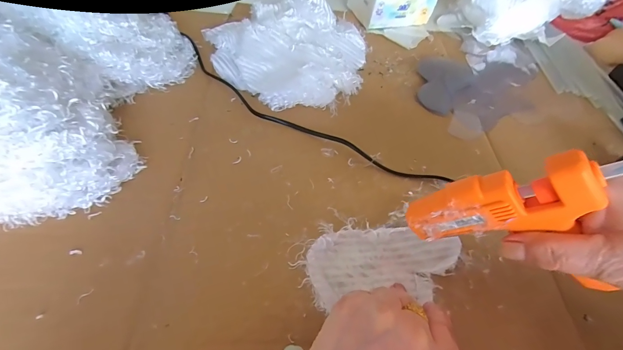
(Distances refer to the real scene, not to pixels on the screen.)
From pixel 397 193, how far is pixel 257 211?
14.3 centimetres

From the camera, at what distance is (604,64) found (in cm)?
51.2

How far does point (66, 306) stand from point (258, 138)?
0.22 m

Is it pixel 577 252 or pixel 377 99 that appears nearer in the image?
pixel 577 252

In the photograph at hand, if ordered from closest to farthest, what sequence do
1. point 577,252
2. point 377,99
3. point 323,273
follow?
point 577,252 → point 323,273 → point 377,99

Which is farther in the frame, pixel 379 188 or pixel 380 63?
pixel 380 63

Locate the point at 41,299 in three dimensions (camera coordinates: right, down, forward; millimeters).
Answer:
(-202, 94, 234)

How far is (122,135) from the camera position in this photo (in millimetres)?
335

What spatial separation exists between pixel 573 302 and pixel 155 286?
34.6 cm

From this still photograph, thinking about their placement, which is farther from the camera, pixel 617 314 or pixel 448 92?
pixel 448 92

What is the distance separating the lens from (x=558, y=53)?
19.23 inches

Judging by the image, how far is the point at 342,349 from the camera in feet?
0.55

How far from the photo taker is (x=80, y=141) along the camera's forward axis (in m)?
0.27

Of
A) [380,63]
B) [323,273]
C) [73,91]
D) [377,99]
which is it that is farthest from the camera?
[380,63]

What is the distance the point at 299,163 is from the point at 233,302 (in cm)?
14.9

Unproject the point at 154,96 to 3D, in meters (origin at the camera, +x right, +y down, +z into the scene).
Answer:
(-0.192, -0.097, 0.377)

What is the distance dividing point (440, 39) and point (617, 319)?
43.8 centimetres

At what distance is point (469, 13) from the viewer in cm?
53.2

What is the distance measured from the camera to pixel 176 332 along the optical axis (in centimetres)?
22.5

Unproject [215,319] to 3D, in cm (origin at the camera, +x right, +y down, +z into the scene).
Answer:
(-7.1, 10.7, 23.1)

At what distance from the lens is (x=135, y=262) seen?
0.826 feet

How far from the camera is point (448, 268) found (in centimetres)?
26.6

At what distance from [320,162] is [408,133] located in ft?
0.40
